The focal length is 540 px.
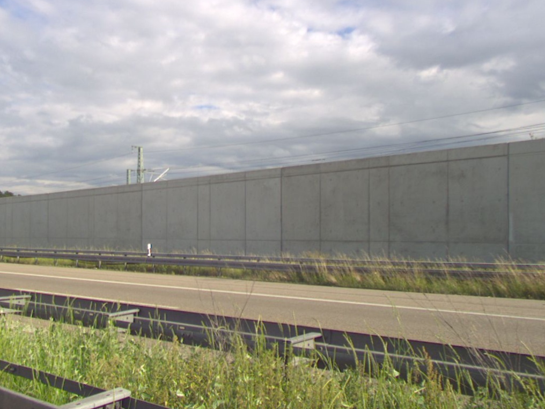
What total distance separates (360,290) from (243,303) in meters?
6.95

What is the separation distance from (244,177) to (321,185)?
4.45 meters

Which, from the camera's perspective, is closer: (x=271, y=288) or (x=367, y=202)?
(x=271, y=288)

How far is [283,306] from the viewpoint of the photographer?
12390 mm

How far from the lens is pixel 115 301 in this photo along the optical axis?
40.8 feet

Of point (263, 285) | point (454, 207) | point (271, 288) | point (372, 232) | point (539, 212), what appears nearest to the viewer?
point (271, 288)

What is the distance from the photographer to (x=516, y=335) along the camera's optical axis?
929cm

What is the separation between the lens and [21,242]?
129ft

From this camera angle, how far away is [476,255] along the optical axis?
2339 centimetres

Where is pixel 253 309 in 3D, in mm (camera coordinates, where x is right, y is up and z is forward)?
(-422, -2166, 11443)

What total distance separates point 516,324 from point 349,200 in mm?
16079

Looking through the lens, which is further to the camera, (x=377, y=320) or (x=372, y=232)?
(x=372, y=232)

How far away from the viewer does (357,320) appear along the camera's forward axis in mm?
10464

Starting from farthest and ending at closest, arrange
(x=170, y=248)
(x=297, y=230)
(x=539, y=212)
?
(x=170, y=248), (x=297, y=230), (x=539, y=212)

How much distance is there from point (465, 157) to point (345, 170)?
16.6ft

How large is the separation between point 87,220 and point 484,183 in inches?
959

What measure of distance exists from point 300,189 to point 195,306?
642 inches

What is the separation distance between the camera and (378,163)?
2555 centimetres

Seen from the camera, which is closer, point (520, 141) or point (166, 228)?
point (520, 141)

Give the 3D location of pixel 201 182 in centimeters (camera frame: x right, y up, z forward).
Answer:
(-407, 120, 3058)

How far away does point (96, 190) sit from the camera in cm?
3524

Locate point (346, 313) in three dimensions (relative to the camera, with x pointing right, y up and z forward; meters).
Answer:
(1.45, -2.16, 11.30)

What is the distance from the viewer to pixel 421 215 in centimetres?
2454
